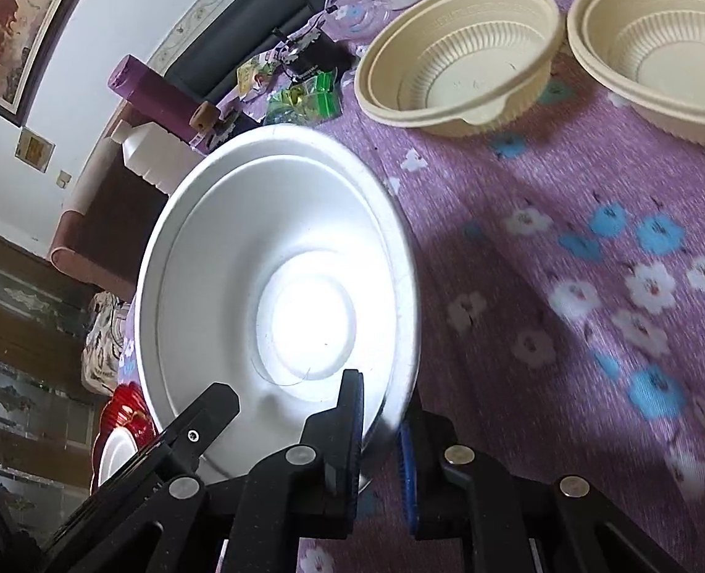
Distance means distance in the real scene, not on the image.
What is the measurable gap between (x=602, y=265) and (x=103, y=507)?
0.19 metres

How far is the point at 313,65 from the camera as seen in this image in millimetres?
350

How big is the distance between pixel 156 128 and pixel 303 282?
39.1 cm

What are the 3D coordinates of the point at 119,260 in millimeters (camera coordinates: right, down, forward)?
(-902, -97, 1268)

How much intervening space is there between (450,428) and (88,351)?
2878mm

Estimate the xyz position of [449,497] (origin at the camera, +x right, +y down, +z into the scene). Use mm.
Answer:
(20, 45, 70)

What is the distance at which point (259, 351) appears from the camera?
0.19m

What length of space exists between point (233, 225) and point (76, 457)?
3.29 meters

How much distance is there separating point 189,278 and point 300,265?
0.06 metres

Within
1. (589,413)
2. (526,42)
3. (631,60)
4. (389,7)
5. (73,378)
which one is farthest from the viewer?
(73,378)

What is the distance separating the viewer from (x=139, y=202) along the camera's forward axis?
4.562 feet

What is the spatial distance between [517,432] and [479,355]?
0.130 ft

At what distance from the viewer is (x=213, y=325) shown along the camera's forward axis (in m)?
0.19

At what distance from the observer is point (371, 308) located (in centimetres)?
15.3

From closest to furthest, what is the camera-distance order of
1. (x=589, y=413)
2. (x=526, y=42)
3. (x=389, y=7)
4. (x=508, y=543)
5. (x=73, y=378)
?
(x=508, y=543)
(x=589, y=413)
(x=526, y=42)
(x=389, y=7)
(x=73, y=378)

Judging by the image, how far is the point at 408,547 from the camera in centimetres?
14.3

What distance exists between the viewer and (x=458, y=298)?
0.595 feet

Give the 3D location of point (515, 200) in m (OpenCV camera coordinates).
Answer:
(0.075, -0.040, 0.162)

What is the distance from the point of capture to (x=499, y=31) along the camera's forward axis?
220mm

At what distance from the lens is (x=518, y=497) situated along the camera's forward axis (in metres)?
0.06

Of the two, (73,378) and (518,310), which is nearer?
(518,310)

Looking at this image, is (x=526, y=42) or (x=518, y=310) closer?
(x=518, y=310)

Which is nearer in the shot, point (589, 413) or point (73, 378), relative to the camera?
point (589, 413)
